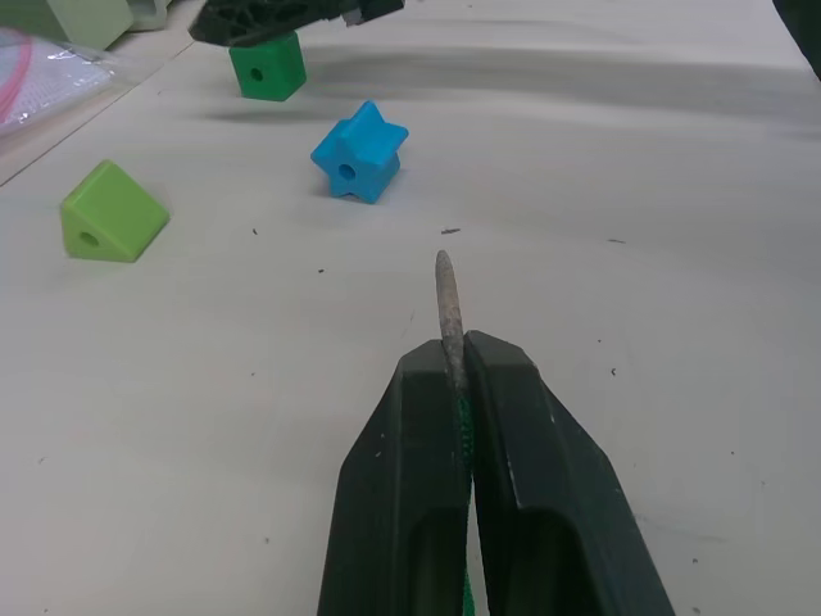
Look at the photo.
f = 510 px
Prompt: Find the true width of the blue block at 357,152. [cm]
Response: 3.2

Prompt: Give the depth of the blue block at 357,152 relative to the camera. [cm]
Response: 19.4

